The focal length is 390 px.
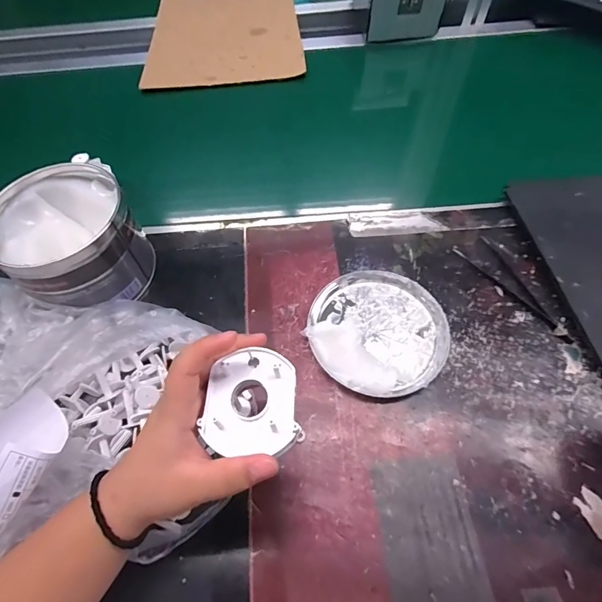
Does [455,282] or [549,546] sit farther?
[455,282]

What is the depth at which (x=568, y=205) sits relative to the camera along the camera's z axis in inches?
17.53

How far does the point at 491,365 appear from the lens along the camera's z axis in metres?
0.369

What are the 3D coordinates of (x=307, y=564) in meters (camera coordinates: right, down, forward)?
(0.004, 0.192, 0.291)

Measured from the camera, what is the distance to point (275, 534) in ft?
0.989

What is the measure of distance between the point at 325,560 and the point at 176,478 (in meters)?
0.141

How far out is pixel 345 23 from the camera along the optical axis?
0.750 metres

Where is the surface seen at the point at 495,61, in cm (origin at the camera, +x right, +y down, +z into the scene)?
(37.0, -46.1, 74.9)

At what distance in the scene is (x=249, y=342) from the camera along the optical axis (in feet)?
0.869

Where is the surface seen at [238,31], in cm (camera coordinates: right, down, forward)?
(-12.0, -51.2, 70.6)

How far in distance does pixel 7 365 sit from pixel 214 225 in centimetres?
25.0

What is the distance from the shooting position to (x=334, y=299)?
0.401 metres

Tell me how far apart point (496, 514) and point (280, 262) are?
0.293m

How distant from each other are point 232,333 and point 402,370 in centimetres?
19.1

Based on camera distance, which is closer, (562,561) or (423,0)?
(562,561)

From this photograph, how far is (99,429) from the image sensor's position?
312 millimetres

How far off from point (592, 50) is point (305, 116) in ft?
1.737

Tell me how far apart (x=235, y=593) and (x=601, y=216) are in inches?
19.96

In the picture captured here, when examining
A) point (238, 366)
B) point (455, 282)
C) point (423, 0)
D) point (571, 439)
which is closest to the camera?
point (238, 366)

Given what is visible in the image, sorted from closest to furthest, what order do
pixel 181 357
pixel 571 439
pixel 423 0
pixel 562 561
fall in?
pixel 181 357
pixel 562 561
pixel 571 439
pixel 423 0

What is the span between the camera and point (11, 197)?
0.358 m

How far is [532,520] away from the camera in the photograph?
306 mm

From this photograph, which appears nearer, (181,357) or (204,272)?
(181,357)
